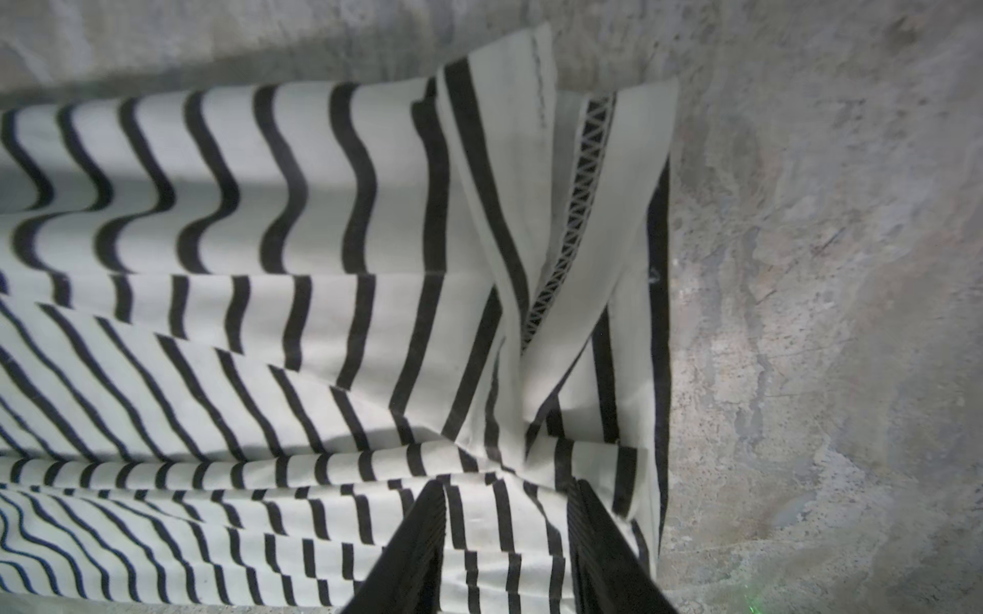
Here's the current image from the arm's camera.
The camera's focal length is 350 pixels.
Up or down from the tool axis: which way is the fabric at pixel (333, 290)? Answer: Up
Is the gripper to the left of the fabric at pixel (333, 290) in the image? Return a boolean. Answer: False
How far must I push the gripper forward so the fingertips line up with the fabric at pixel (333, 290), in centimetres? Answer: 3.3 centimetres
